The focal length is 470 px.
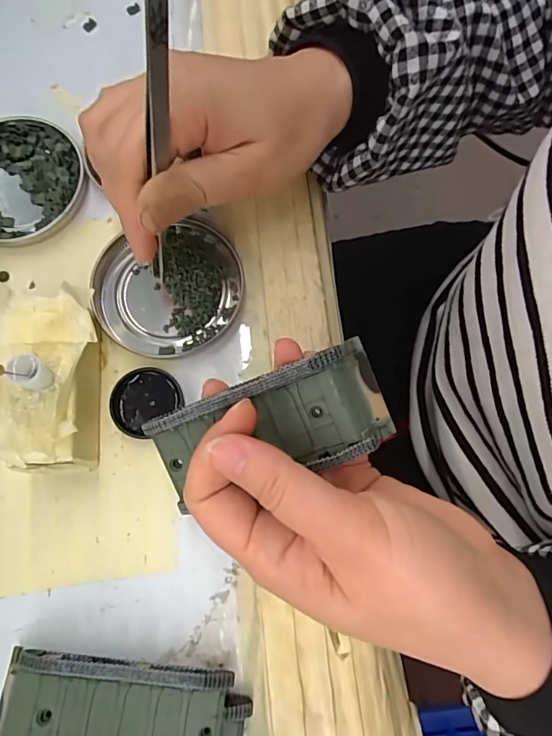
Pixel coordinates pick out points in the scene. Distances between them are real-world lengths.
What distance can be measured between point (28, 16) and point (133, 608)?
36.3cm

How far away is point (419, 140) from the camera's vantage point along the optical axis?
0.276 meters

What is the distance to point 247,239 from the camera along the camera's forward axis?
0.266 metres

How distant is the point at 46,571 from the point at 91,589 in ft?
0.078

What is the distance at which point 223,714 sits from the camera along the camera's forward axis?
0.191 meters

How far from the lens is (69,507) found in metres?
0.229

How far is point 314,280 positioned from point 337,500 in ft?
0.468

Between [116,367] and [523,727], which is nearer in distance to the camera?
[523,727]

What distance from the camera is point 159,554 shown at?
223 mm

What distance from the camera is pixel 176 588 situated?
220mm

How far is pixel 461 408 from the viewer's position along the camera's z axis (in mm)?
300

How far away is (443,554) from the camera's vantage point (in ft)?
0.499

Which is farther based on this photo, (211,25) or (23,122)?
(211,25)

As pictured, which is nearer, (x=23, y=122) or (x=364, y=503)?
(x=364, y=503)

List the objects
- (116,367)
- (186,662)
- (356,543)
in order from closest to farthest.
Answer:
(356,543) < (186,662) < (116,367)

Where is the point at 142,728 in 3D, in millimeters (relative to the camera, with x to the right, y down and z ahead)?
(-54, 147, 186)

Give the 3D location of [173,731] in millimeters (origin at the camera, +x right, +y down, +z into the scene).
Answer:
(-42, 148, 186)

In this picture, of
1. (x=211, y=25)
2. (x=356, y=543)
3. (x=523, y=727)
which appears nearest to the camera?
(x=356, y=543)

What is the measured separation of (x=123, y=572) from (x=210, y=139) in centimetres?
20.2

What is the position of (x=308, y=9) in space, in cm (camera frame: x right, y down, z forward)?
(1.6, -17.6, 23.7)

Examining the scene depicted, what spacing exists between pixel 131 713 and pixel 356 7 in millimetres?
324

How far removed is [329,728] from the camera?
0.198 metres

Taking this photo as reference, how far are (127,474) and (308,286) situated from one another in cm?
13.7
